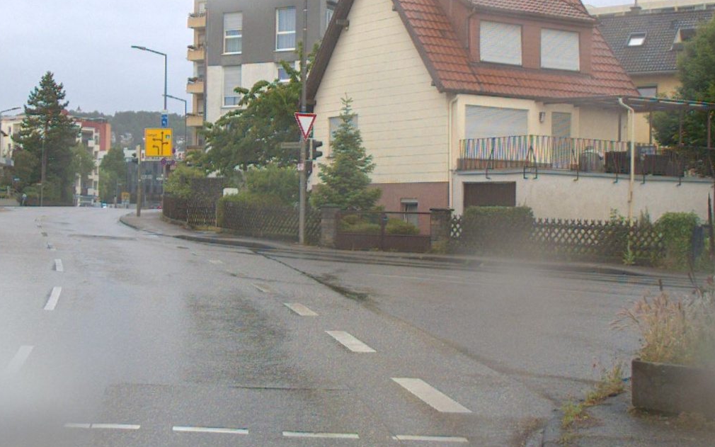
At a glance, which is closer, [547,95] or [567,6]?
[547,95]

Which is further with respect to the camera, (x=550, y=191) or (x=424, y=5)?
(x=424, y=5)

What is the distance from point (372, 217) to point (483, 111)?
464 cm

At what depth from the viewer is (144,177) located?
203ft

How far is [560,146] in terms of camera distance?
3577cm

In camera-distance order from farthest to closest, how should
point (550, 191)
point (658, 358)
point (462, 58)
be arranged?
1. point (462, 58)
2. point (550, 191)
3. point (658, 358)

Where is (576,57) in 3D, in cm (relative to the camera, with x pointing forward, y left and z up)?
(3698, -691, 504)

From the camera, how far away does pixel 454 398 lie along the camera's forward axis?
892 cm

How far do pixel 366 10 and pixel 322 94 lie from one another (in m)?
3.48

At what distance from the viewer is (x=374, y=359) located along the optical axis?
35.7 ft

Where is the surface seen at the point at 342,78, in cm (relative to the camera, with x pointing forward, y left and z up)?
(3789, 48, 457)

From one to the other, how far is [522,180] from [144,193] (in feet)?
113

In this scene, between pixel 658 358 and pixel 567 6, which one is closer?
pixel 658 358

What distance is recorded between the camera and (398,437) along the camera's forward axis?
293 inches

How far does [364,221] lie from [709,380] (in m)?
25.0

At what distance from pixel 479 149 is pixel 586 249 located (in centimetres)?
698

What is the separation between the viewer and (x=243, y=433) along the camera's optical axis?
7256 millimetres

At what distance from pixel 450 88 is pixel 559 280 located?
43.1 ft

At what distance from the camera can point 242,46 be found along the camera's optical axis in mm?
63854

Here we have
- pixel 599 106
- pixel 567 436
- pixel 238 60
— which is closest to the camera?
pixel 567 436

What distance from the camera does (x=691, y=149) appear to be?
139 feet

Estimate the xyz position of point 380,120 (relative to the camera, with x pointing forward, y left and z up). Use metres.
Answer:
(36.22, -0.72, 3.11)

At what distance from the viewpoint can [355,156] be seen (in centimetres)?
3292
